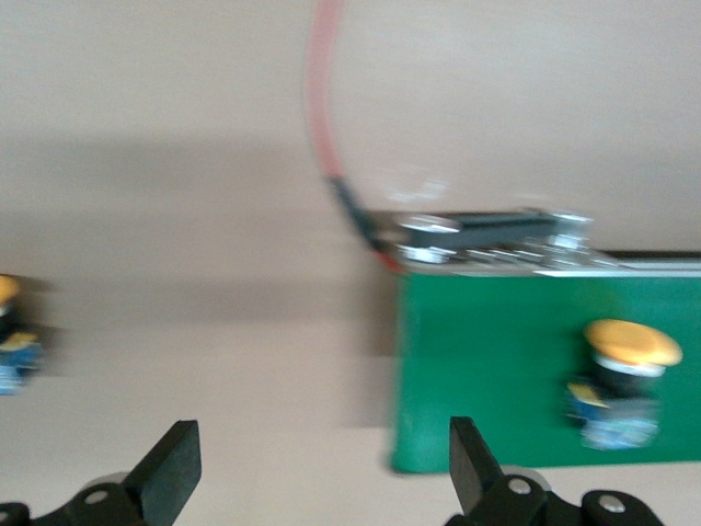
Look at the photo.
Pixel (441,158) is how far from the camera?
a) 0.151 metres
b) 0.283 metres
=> b)
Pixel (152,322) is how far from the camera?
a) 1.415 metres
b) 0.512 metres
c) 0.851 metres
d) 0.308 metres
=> d)
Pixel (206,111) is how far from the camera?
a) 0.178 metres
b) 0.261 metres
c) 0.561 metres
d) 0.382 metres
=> b)
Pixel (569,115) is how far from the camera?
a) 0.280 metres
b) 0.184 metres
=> a)
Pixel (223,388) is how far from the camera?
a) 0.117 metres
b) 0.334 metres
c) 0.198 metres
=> b)
